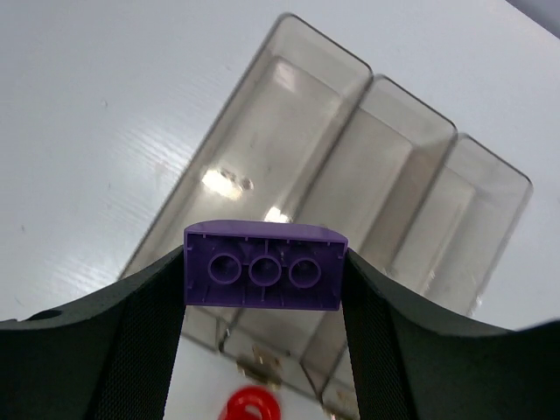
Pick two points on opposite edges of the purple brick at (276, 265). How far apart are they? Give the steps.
Actual size ~ 5.9 cm
Opposite edges: (185, 261), (342, 268)
Size in pixels = sqrt((342 - 185)**2 + (268 - 261)**2) = 157 px
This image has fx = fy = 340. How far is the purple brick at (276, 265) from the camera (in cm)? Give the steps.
Depth = focal length * actual size / size in pixels = 340 * 5.9 / 157 = 12.8 cm
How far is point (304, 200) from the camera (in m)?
0.294
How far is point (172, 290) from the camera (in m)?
0.121
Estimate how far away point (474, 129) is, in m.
0.322
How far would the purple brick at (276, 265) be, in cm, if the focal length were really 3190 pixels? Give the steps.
Depth = focal length * actual size / size in pixels = 3190 * 5.9 / 157 = 119.9 cm
